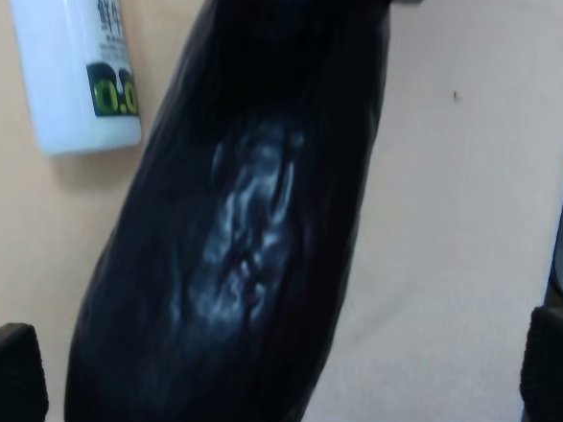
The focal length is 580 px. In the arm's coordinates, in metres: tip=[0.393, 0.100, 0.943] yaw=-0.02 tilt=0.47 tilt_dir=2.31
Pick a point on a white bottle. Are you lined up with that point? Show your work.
White bottle: at (77, 77)
Going straight down, the gripper lands at: (399, 240)
Gap right in the picture: about -0.145 m
Gap up in the picture: about 0.087 m
Picture right, in the arm's axes = (cos(yaw), sin(yaw)) = (cos(-0.02), sin(-0.02)) = (1.000, -0.020)
Picture up, in the arm's axes = (-sin(yaw), cos(yaw)) = (0.020, 1.000)
Move = gap right * picture right + gap up * picture up = -0.145 * (1.000, -0.020) + 0.087 * (0.020, 1.000) = (-0.143, 0.090) m
New position = tip + move = (0.393, 0.100) + (-0.143, 0.090) = (0.250, 0.190) m
Length of the move = sqrt((-0.143)^2 + 0.090^2) = 0.169 m
Lined up (within 0.02 m)? 0.169 >= 0.02, so no
